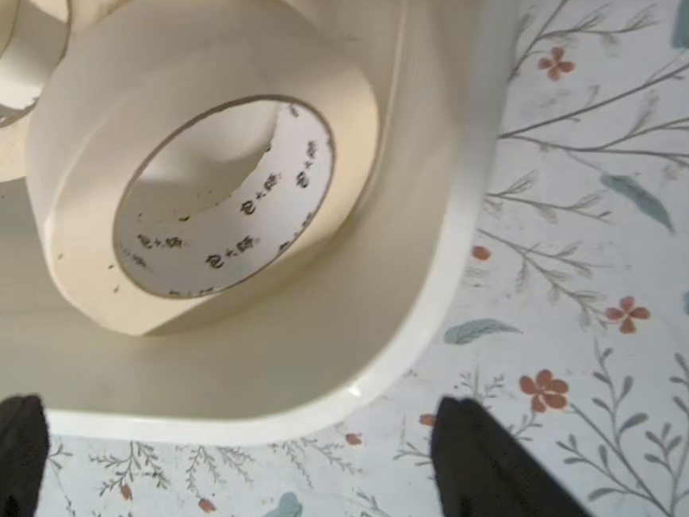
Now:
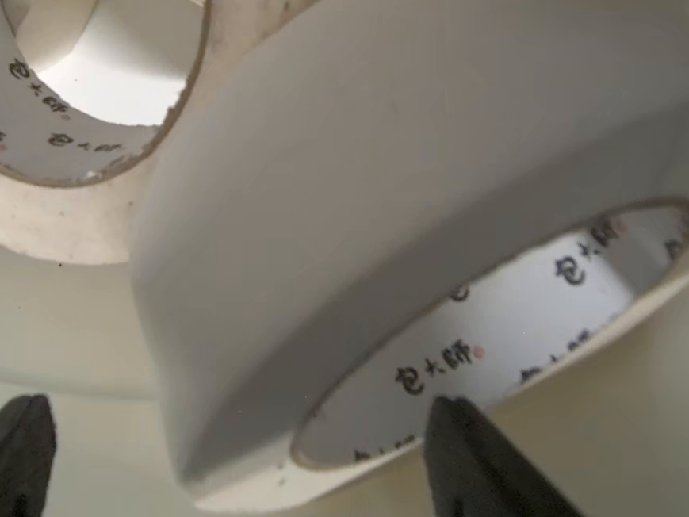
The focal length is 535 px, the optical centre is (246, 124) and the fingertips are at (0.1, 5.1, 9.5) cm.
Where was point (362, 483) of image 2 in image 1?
[189, 324]
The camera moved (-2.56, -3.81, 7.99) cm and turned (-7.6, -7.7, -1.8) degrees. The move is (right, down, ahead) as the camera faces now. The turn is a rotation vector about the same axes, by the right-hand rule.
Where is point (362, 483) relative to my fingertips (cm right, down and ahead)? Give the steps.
In image 1: (189, 324)
Lens distortion: small
Corrected for the turn = (189, 324) rotated by (7.6, 7.7, 1.8) degrees = (257, 245)
Parallax in y = 245 - 483 = -238 px
Pixels from centre = 245 - 124 = 121 px
Depth = (focal length * move down - pixels from centre * move ahead) / parallax = (535 * (-3.81) - 121 * 7.99) / (-238) = (-2038.35 - 966.79) / (-238) = -3005.14 / (-238) = 12.6 cm
Right of the camera ~ 2.8 cm
Down from the camera ~ 7.9 cm
From the fingertips = (right, down, depth) - fingertips = (2.8, 7.9, 12.6) - (0.1, 5.1, 9.5) = (2.7, 2.8, 3.1) cm
If I closed now, would that point be between the fingertips? no
